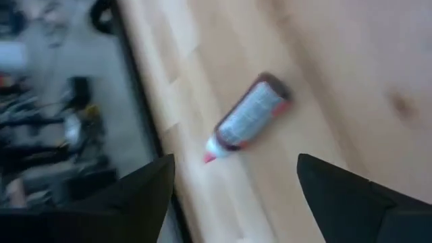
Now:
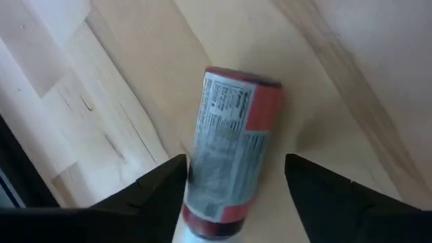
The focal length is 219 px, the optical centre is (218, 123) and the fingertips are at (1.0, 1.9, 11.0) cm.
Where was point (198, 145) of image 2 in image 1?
[241, 111]
